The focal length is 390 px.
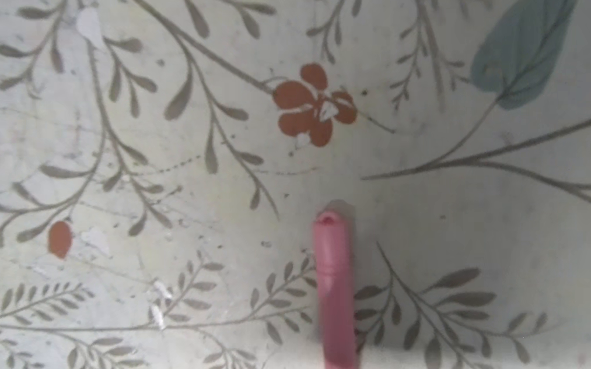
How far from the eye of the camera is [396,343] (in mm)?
105

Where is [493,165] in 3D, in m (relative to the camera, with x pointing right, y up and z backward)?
(0.047, 0.004, -0.090)

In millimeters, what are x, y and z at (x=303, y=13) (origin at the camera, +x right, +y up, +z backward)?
(2, 36, -89)

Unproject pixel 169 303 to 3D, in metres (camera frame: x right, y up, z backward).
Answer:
(-0.035, -0.031, -0.113)

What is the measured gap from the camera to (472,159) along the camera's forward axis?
9.1cm

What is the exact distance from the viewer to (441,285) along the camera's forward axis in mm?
99

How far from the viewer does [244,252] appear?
106 mm

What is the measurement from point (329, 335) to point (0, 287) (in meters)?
0.10

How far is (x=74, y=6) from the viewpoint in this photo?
9.7cm

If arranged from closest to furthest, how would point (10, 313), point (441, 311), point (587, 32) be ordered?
point (587, 32) → point (441, 311) → point (10, 313)

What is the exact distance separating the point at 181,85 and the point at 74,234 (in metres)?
0.05

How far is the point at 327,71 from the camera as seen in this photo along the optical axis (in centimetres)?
9.2

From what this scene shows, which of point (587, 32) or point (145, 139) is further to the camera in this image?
point (145, 139)

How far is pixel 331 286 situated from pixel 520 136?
0.187 feet

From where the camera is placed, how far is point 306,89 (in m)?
0.09

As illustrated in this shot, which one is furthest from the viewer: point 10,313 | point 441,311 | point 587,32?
point 10,313

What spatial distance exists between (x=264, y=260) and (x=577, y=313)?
8.1 centimetres

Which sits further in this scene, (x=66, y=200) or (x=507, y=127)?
(x=66, y=200)

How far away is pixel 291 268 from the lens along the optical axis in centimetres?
10.5

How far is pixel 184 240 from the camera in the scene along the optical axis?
10.8cm

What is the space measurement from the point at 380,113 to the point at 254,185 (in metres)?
0.04

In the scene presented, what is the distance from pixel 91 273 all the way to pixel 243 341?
1.85 inches
